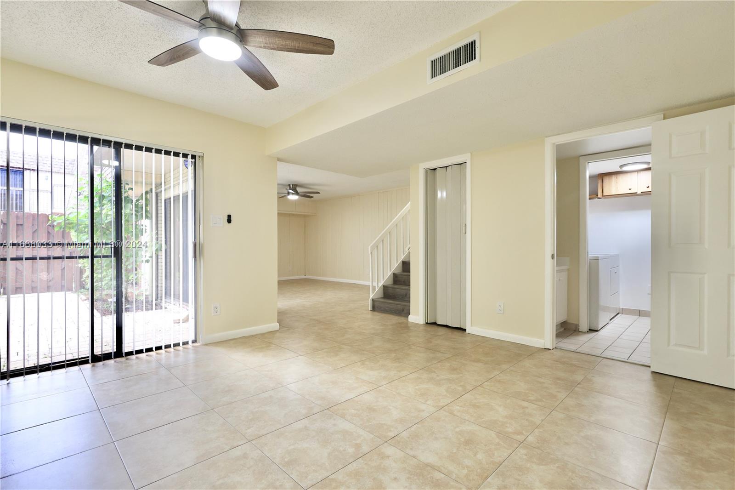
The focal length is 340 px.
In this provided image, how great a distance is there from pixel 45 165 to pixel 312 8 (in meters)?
2.58

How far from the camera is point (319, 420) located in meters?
2.13

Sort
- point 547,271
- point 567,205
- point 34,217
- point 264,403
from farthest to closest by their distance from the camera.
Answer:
point 567,205 → point 547,271 → point 34,217 → point 264,403

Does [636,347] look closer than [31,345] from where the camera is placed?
No

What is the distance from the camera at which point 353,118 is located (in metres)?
3.16

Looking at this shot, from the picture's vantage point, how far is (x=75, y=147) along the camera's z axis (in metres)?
3.05

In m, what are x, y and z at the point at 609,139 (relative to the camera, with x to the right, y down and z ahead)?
(2.54, -1.11, 3.63)

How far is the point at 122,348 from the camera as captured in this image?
3.33 metres

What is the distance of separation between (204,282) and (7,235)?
1.59m

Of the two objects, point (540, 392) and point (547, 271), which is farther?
point (547, 271)

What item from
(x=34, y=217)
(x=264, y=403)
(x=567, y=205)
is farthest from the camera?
(x=567, y=205)

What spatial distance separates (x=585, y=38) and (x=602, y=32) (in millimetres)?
79

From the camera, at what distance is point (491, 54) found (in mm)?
2217

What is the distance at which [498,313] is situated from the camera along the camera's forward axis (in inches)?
158

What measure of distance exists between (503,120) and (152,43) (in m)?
2.87

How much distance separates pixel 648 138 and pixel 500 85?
2.34 meters

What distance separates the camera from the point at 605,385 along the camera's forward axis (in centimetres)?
267

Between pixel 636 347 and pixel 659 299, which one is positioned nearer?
pixel 659 299

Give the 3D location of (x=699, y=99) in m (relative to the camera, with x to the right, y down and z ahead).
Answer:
(2.60, -1.14, 2.70)

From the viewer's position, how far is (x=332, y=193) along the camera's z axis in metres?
9.58

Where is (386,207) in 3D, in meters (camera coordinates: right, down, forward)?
(0.50, -0.99, 9.12)

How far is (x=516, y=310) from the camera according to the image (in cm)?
386

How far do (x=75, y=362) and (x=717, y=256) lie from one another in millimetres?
5392
